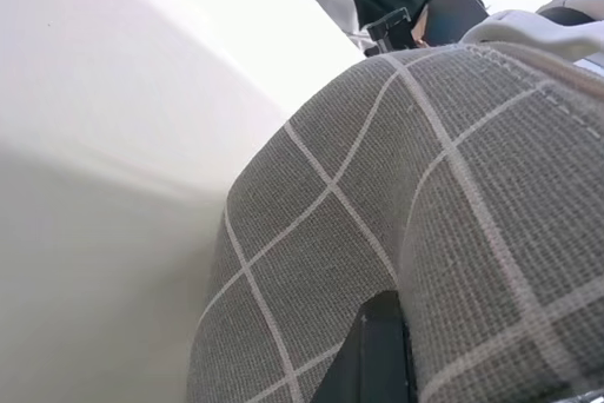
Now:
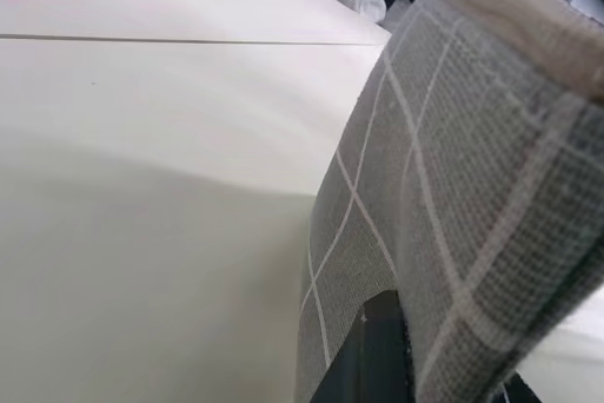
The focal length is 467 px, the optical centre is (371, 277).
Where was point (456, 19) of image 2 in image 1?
moved
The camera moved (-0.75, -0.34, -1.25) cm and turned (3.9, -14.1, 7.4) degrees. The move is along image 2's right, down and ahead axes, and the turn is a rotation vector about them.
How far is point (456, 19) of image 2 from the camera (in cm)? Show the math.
Match in image 1: it moved, so can't triangulate
Estimated depth ≈ 8.4 cm
